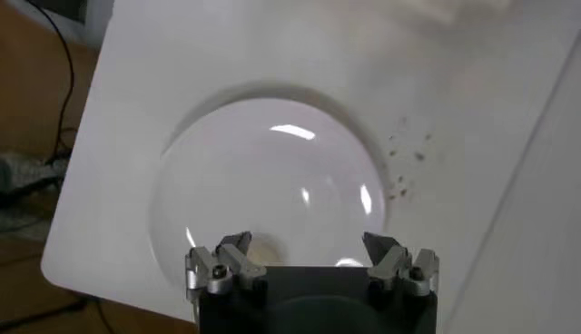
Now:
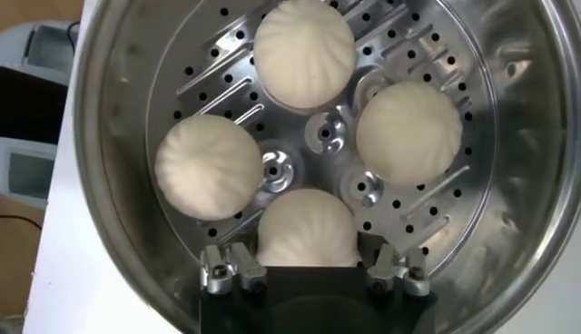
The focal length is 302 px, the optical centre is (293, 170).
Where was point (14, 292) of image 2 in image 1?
[14, 132]
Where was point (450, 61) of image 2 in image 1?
out of view
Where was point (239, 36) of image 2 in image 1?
out of view
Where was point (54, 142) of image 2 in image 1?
out of view
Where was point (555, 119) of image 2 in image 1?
out of view
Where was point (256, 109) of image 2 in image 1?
out of view
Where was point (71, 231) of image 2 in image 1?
out of view
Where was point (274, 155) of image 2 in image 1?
out of view
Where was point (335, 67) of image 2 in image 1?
out of view
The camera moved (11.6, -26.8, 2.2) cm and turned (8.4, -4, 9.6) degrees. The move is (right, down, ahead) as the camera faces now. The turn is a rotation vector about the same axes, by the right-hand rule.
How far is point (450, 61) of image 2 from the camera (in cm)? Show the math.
Same point in image 1: out of view, so can't triangulate
Estimated depth ≈ 23.3 cm
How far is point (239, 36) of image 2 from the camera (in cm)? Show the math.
Same point in image 1: out of view, so can't triangulate
Estimated depth ≈ 23.7 cm
